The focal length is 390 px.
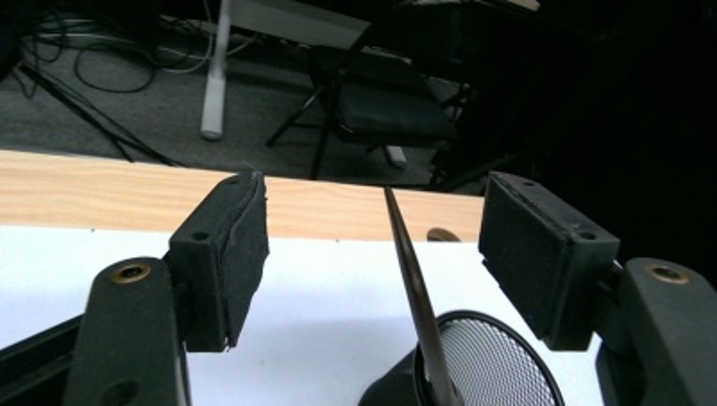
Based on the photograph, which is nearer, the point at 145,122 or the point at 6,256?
the point at 6,256

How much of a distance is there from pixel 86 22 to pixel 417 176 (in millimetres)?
1480

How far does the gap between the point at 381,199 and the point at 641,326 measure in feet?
1.333

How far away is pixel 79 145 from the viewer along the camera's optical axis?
3.891ft

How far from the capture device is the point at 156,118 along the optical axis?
136.0cm

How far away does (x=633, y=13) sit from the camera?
1.055m

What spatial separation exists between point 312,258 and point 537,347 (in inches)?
8.93

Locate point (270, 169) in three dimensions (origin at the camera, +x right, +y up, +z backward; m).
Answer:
(-0.315, 0.123, -1.391)

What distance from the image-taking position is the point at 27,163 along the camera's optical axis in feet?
1.067

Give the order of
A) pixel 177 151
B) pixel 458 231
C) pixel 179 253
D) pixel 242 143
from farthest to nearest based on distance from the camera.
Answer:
pixel 242 143
pixel 177 151
pixel 458 231
pixel 179 253

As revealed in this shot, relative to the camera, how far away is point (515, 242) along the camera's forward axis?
94mm

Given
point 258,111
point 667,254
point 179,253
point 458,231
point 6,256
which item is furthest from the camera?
point 258,111

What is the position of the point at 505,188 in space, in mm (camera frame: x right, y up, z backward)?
(37, 4, -99)

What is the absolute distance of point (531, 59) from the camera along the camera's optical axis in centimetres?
124.2

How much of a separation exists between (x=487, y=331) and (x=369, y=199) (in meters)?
0.245

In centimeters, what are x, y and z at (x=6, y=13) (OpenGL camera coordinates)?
(-126.7, 68.3, -135.7)

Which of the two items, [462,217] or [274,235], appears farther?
[462,217]

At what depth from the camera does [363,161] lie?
159.3 cm

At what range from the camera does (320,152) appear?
1.046 m

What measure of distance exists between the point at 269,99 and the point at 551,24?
3.659 ft

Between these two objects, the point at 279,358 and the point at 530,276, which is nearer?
the point at 530,276

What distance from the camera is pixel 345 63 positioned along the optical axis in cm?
90.3

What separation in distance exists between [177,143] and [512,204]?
1400mm
